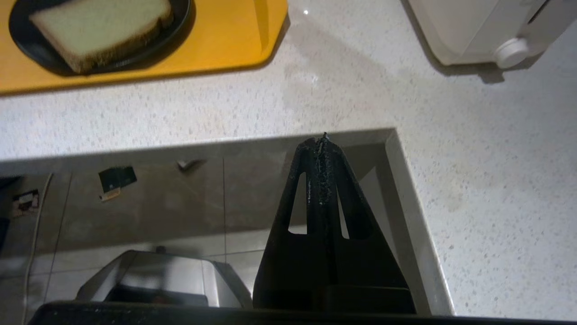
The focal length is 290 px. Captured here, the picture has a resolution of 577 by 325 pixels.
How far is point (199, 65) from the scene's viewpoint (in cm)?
32.3

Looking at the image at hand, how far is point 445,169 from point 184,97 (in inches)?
11.25

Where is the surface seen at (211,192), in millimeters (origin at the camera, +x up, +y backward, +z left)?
(-122, -1151, 312)

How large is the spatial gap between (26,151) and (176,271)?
596 millimetres

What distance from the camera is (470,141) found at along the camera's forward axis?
0.312 metres

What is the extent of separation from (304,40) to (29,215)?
1.280m

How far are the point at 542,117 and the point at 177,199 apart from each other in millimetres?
1102

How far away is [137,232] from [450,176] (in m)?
1.091

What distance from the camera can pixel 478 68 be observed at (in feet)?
1.165

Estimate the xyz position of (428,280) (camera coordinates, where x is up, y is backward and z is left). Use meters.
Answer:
(-0.114, -0.274, -0.132)

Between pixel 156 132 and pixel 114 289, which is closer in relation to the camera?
pixel 156 132

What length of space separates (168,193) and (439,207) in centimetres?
106.5

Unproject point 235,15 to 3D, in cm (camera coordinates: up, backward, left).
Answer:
(19.0, -37.9, 7.1)

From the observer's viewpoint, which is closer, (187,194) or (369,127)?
(369,127)

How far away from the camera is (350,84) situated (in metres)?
0.335

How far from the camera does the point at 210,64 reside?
1.065 ft

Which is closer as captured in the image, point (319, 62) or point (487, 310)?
point (487, 310)

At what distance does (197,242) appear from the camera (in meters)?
1.062

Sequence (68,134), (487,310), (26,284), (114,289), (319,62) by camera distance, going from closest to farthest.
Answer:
1. (487,310)
2. (68,134)
3. (319,62)
4. (114,289)
5. (26,284)

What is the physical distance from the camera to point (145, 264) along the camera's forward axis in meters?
0.789

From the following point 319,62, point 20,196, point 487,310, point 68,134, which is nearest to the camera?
point 487,310

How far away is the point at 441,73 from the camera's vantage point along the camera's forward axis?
1.146 ft

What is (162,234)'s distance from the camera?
3.509ft
